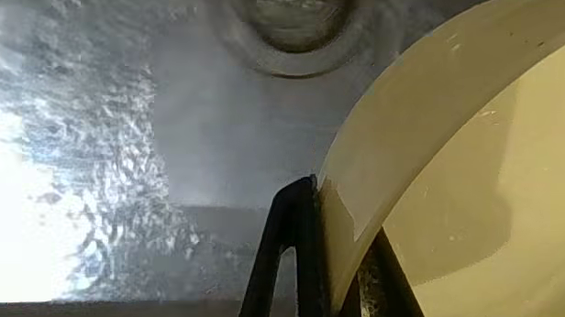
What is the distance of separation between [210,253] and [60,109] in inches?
5.25

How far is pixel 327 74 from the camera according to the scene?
0.409 m

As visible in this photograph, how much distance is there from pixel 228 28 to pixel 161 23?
42 mm

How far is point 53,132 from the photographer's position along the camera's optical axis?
354 mm

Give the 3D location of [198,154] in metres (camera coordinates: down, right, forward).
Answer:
(-0.002, -0.054, 0.388)

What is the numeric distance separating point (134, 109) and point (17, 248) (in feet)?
0.367

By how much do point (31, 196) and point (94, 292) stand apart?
0.243ft

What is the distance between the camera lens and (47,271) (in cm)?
36.4

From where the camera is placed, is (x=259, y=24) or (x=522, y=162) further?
(x=259, y=24)

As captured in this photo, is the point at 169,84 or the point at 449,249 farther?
the point at 169,84

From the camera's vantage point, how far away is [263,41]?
390 millimetres

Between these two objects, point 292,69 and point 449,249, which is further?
point 292,69

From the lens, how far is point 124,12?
35.7 centimetres

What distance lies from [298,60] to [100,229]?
0.168 meters

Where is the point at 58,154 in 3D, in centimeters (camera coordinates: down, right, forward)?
(-0.2, -13.5, 35.6)

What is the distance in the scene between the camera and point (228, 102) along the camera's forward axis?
1.277 feet

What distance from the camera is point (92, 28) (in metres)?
0.352

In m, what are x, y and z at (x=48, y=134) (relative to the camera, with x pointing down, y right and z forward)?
(-0.014, -0.139, 0.353)

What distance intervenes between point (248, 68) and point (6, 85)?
145mm

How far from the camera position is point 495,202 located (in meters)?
0.165

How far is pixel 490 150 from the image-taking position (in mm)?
160
